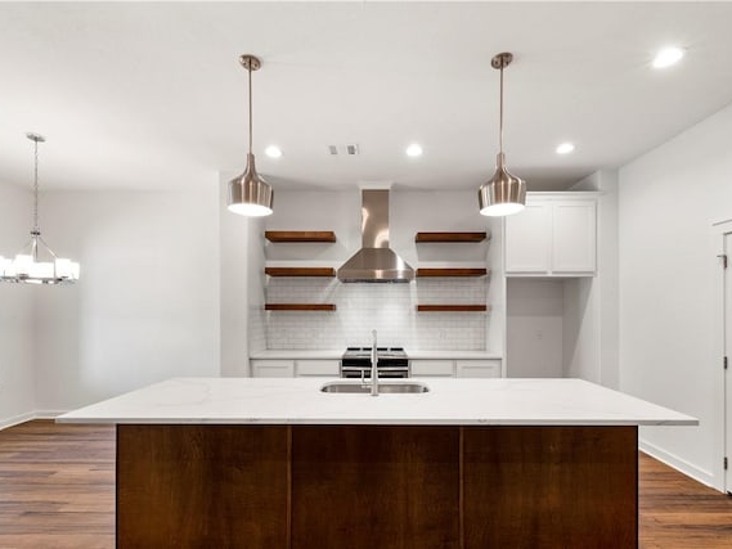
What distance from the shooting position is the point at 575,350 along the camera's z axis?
452 cm

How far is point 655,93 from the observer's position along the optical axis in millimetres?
2637

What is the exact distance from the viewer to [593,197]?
417 cm

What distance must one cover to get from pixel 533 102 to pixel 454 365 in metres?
2.63

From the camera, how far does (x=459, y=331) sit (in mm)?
4877

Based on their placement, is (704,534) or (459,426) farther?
(704,534)

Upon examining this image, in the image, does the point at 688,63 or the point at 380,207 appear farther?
the point at 380,207

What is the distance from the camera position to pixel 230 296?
14.1ft

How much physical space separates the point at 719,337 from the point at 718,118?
1.58m

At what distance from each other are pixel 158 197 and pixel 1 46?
3.05 m

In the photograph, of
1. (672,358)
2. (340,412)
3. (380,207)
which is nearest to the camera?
(340,412)

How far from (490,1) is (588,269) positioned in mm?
3099

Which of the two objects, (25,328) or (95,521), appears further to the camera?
(25,328)

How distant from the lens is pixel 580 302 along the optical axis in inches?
174

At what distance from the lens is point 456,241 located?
4700 millimetres

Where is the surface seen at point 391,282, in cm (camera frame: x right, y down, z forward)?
(30, 9, 481)

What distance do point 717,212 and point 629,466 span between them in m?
2.11

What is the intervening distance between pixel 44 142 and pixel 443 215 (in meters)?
3.93

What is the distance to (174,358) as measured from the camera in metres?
5.13

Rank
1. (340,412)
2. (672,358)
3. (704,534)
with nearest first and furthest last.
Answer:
(340,412), (704,534), (672,358)

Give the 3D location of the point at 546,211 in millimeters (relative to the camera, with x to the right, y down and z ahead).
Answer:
(1875, -654, 4232)

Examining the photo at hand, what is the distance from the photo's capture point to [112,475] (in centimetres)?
343

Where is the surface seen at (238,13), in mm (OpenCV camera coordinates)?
(-602, -1236, 1968)
